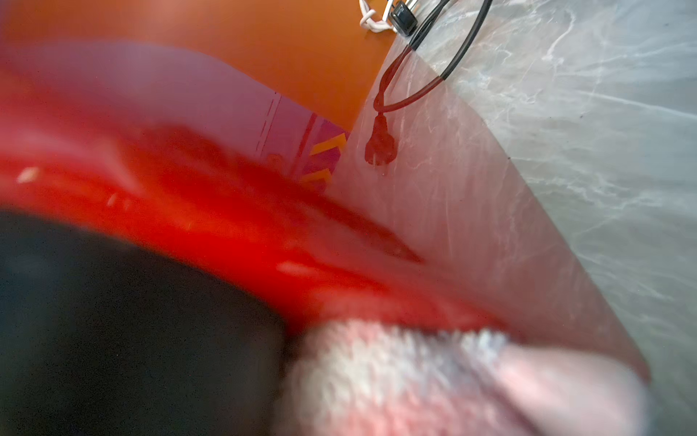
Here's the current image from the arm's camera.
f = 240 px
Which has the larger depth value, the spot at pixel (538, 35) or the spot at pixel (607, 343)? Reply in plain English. the spot at pixel (538, 35)
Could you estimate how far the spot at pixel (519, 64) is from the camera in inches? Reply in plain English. Roughly 7.6 inches from the viewpoint.
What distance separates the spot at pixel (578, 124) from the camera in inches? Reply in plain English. Approximately 5.6 inches.
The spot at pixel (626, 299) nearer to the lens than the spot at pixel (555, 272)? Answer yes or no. Yes.
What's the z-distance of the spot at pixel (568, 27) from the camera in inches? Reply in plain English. Maybe 6.8 inches.
